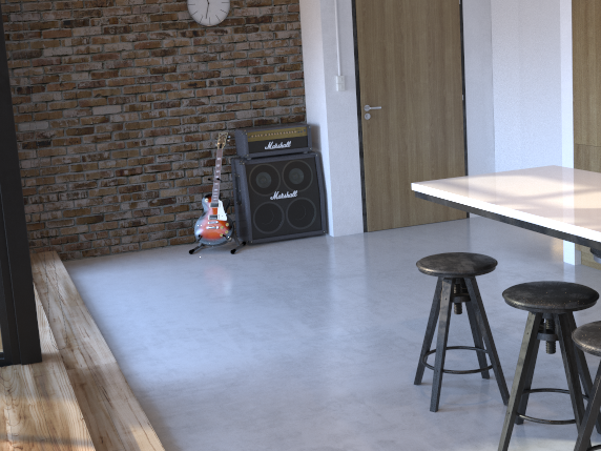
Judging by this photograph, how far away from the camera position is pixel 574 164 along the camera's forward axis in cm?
630

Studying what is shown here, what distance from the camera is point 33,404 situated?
393cm

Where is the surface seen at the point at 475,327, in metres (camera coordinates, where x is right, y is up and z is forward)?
(0.81, -0.47, 4.36)

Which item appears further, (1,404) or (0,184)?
(0,184)

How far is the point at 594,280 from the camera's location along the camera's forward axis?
19.9ft

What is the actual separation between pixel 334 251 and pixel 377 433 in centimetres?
338

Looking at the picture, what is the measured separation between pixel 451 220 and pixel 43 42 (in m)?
3.73

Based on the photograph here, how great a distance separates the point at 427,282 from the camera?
20.5 ft

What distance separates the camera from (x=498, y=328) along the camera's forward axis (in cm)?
521

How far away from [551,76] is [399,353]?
334cm

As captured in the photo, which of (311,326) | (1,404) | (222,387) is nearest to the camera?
(1,404)

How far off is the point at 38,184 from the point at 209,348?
2871 millimetres

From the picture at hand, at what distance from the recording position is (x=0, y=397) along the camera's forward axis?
4.03 meters

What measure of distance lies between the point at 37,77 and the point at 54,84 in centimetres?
14

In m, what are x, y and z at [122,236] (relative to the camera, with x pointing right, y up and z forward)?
(-1.47, -0.09, 7.63)

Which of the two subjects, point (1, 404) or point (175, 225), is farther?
point (175, 225)

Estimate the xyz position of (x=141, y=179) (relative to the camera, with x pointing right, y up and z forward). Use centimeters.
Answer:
(-131, 38, 761)

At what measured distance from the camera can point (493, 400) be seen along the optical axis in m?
4.24

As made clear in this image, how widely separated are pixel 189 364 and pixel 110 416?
0.94 m

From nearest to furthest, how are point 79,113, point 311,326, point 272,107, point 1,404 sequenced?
point 1,404 < point 311,326 < point 79,113 < point 272,107

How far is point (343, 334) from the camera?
5.26 metres

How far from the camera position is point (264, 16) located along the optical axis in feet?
25.4

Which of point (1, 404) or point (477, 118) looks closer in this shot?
point (1, 404)
